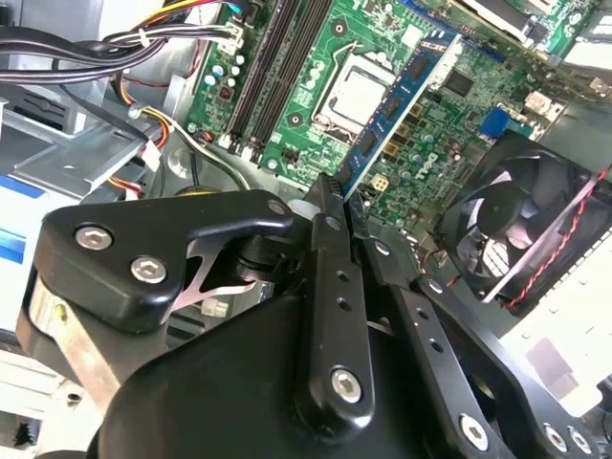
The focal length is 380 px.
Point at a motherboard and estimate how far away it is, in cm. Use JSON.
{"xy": [290, 96], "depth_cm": 30.0}
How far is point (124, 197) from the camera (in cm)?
27.9
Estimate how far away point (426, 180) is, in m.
0.34
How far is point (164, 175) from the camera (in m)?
0.34
